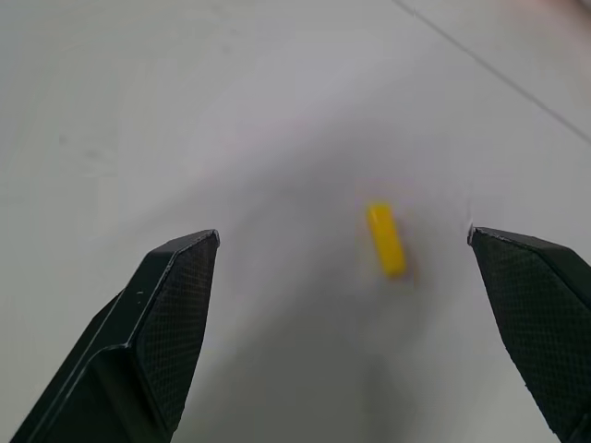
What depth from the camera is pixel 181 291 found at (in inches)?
2.96

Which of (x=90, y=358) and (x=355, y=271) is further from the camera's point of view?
(x=355, y=271)

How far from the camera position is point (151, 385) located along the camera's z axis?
61 mm

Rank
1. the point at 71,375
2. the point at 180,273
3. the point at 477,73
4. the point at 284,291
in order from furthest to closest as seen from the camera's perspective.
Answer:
the point at 477,73, the point at 284,291, the point at 180,273, the point at 71,375

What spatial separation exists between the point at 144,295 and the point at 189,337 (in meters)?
0.019

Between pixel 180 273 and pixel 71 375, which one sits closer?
pixel 71 375

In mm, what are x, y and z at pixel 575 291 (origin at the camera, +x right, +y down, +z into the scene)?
(50, 12, 64)

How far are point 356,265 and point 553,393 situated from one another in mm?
107

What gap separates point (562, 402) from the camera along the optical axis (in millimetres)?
66

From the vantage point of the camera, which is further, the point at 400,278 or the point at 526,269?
the point at 400,278

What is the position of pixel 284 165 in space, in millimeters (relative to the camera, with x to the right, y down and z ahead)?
(-3, -29, 192)

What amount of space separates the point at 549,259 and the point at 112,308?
3.29 inches

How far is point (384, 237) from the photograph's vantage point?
0.577 feet

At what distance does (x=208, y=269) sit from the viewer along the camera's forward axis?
0.315 feet

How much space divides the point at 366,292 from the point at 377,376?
0.037 m

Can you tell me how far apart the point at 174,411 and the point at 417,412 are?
9.8 centimetres

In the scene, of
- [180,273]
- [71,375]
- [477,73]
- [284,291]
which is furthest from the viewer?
[477,73]

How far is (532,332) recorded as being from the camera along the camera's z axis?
2.95 inches

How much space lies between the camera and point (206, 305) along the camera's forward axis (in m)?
0.093

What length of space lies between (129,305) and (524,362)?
81mm

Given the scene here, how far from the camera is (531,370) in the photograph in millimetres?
75

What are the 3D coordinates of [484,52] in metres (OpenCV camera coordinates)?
(0.147, -0.128, 0.273)

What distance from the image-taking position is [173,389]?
6.9cm
